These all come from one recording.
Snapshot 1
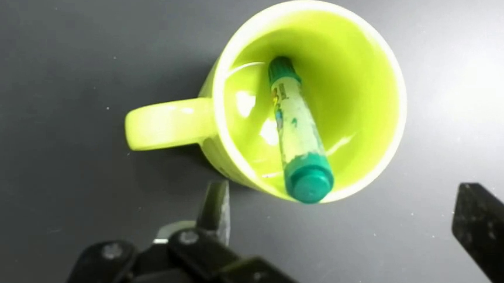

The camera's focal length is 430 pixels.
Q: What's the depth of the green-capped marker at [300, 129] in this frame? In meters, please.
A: It's about 0.185 m away.
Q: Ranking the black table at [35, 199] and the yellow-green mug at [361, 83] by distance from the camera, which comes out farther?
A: My answer is the black table.
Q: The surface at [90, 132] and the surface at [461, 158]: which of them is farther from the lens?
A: Farther: the surface at [461, 158]
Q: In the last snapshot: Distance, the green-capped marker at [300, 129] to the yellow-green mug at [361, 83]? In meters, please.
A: They're about 0.045 m apart.
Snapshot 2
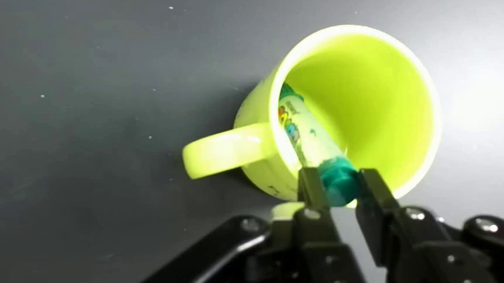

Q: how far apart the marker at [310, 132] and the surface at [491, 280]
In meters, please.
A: That's roughly 0.128 m.
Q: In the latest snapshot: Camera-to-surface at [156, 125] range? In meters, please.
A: It's about 0.271 m away.
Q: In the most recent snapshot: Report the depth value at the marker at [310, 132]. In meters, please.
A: 0.212 m, roughly.
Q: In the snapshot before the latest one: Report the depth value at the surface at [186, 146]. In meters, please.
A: Roughly 0.263 m.
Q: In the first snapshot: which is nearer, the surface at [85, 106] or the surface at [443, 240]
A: The surface at [85, 106] is closer to the camera.
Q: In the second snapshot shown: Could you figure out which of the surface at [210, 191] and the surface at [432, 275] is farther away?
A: The surface at [210, 191] is further away.
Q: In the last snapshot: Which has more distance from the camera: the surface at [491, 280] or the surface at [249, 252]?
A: I think the surface at [249, 252].
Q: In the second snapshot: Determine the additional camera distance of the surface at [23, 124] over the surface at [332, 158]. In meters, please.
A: The surface at [23, 124] sits 0.069 m further back.
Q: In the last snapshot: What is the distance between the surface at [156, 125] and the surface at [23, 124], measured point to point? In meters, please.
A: The distance is about 0.075 m.
